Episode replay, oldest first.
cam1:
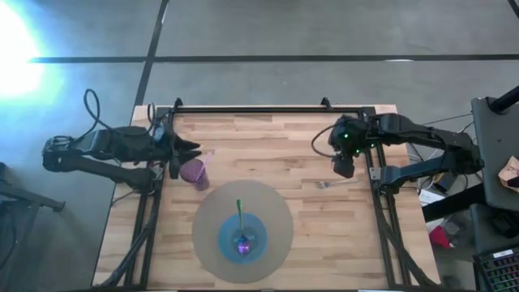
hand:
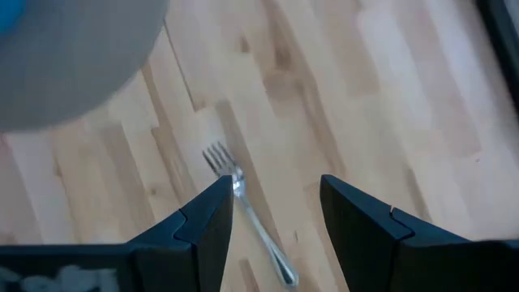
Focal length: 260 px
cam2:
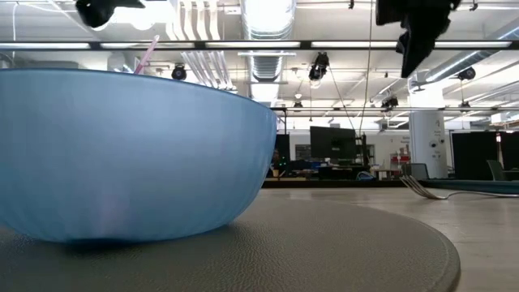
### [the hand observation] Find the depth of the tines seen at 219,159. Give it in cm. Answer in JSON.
{"value_cm": 31.1}

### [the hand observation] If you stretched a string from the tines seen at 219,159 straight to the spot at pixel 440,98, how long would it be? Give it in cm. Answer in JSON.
{"value_cm": 27.4}

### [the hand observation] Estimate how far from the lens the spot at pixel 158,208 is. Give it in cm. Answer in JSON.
{"value_cm": 31.0}

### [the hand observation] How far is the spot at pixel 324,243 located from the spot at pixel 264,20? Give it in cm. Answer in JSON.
{"value_cm": 27.4}

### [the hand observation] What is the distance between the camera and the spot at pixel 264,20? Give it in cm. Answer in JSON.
{"value_cm": 31.5}

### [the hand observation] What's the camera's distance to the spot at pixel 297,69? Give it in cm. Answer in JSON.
{"value_cm": 31.4}

